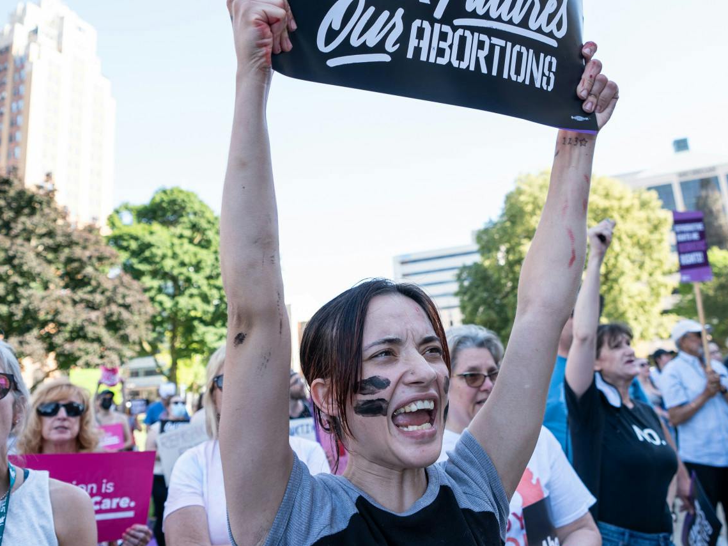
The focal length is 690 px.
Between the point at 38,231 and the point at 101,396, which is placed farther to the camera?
the point at 38,231

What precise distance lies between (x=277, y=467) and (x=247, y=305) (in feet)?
1.15

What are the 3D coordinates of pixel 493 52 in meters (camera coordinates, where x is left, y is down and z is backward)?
(-0.41, -0.70, -2.14)

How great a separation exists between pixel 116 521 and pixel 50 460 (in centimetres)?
54

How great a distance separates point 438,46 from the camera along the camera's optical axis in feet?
6.66

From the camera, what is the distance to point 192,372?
43238 millimetres

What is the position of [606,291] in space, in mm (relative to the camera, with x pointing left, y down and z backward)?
(-11237, 808, -31820)

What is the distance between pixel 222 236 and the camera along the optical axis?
1464mm

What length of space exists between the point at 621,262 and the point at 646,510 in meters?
30.4

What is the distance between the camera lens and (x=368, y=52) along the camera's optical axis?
1.88m

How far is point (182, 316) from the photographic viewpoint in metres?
41.1

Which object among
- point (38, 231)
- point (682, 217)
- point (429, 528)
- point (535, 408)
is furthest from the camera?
point (38, 231)

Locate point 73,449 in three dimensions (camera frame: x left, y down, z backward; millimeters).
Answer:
(1979, 1195, -4826)

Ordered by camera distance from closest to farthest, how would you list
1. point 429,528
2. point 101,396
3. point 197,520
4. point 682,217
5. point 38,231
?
point 429,528
point 197,520
point 682,217
point 101,396
point 38,231

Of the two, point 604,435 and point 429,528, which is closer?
point 429,528

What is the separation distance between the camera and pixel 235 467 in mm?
1449

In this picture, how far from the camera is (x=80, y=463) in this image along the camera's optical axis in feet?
13.3

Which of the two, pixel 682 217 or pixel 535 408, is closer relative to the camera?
pixel 535 408

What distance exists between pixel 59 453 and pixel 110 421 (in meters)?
6.29

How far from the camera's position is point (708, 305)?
4529cm

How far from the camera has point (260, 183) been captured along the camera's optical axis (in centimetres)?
151

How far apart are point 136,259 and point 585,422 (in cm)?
4010

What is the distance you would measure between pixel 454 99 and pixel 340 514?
1221mm
